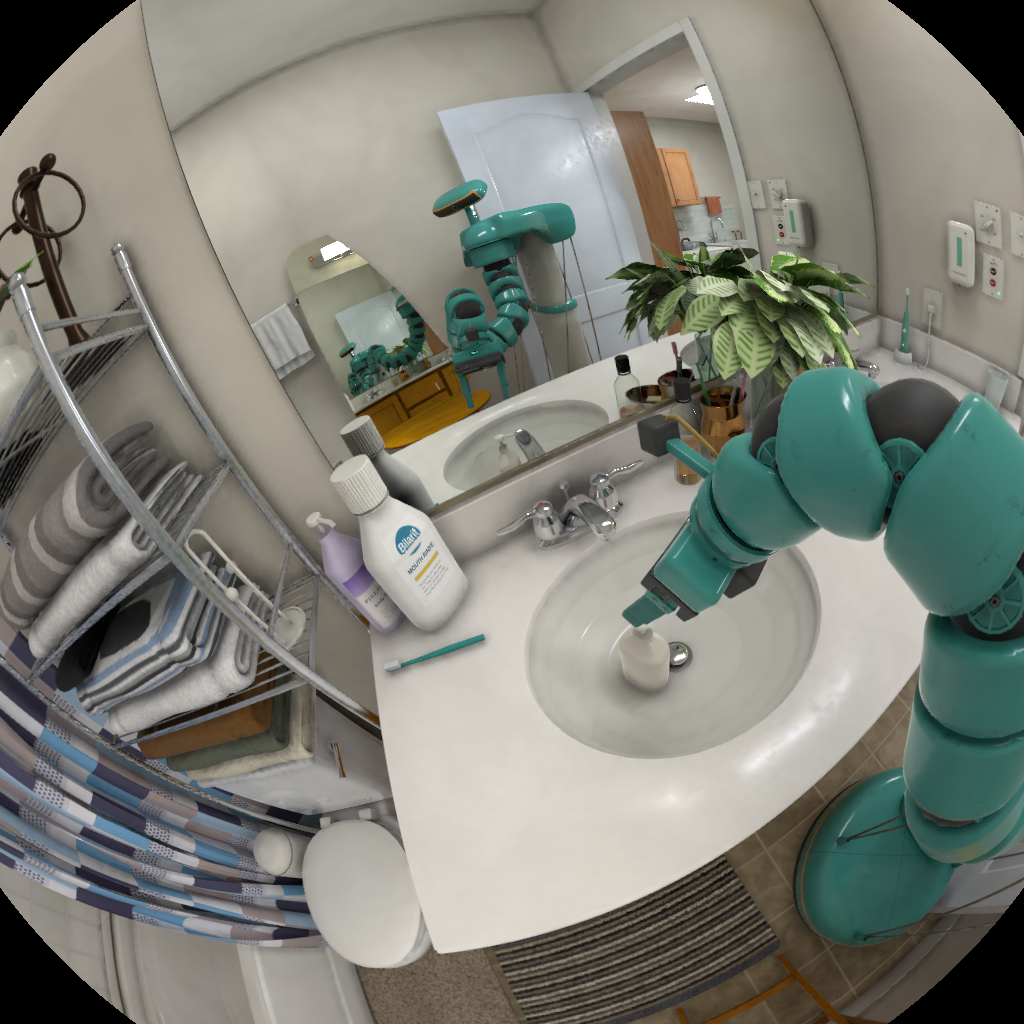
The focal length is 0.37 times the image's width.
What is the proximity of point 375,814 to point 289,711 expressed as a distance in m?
0.452

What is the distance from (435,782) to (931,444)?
1.679 feet

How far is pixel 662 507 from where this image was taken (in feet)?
1.936

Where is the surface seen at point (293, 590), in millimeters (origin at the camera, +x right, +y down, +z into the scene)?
(-351, 126, 538)

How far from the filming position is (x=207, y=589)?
0.286 m

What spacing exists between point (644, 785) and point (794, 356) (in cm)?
59.9

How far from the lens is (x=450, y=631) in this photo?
1.773ft

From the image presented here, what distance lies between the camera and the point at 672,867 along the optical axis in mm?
227

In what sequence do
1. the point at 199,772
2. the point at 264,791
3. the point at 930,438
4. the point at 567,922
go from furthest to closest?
the point at 264,791 > the point at 199,772 > the point at 567,922 > the point at 930,438

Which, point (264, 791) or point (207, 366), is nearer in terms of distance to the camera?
point (207, 366)

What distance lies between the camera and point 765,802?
23.9 centimetres

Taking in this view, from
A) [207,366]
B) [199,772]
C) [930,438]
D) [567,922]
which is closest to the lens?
[930,438]

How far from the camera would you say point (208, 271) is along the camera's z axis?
0.979 feet

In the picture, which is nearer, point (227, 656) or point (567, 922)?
point (567, 922)

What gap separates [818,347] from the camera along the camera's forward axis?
1.213ft

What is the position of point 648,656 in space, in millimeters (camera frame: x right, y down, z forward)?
(171, 181, 435)

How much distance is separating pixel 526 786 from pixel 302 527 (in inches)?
18.69

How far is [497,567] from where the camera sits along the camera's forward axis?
610 millimetres

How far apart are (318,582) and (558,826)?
1.557 ft

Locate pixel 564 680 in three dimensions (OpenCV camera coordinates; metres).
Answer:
(0.076, 0.244, 0.514)

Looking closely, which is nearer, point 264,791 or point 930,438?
point 930,438

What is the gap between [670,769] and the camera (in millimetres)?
307

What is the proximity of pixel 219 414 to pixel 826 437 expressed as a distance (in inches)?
23.70
